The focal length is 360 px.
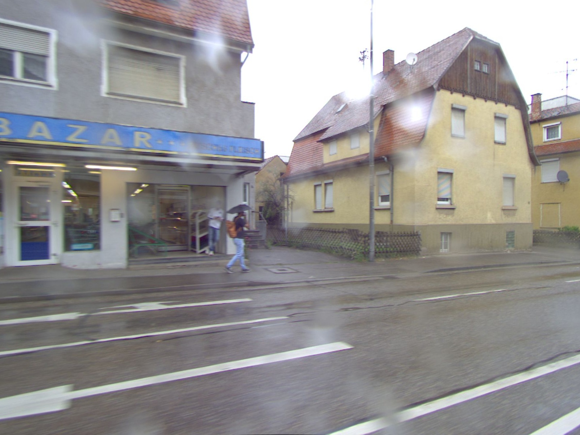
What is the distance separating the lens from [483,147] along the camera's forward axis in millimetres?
17982

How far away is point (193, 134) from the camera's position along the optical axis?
952 cm

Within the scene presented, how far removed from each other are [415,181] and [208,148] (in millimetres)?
9780

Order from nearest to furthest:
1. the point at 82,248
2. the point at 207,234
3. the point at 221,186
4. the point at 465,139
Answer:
1. the point at 82,248
2. the point at 221,186
3. the point at 207,234
4. the point at 465,139

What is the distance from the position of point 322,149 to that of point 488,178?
9033mm

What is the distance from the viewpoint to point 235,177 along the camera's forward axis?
1160cm

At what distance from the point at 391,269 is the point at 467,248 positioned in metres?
7.99

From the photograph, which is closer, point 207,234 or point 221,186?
point 221,186

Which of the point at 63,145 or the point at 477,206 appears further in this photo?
the point at 477,206

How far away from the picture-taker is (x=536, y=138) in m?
27.6

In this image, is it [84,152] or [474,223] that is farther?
[474,223]

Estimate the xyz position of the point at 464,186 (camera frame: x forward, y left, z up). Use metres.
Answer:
(17.28, -8.36, 1.41)

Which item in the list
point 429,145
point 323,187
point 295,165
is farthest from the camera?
point 295,165

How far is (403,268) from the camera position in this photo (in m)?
11.8

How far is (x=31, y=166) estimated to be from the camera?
9027 mm

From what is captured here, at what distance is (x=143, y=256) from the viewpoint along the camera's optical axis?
10.2m

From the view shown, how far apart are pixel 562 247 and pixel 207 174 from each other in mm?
21288

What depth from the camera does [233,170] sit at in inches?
449

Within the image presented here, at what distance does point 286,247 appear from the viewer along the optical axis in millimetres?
15585

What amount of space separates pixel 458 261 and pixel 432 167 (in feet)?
15.6

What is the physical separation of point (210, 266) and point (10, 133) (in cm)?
556

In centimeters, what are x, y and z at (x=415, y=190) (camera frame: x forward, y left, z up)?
(1566, -545, 111)

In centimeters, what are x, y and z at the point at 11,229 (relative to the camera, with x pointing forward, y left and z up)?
(879, 695, -28)
